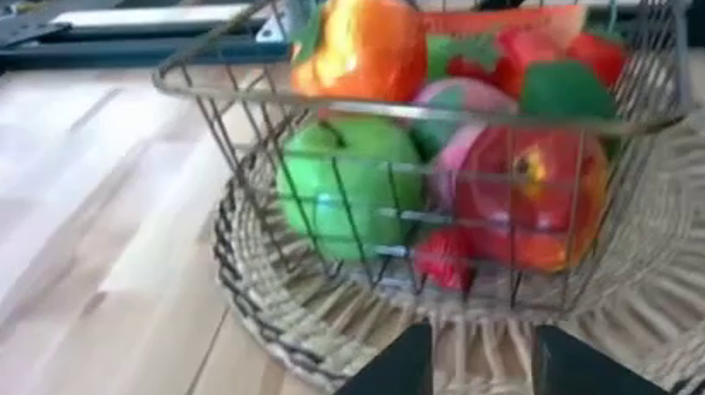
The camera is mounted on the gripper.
**Question:** Suppose someone mistakenly exchanged the positions of the green apple seen at (351,194) and the red apple seen at (540,194). Would the green apple seen at (351,194) end up on the left or right of the red apple seen at (540,194) from this camera's view?
**Answer:** right

**Question:** Suppose a pointer is wrongly resting on the red apple seen at (540,194) instead of the green apple seen at (351,194). To fix it, should it slide right or left in the picture?
**Answer:** left

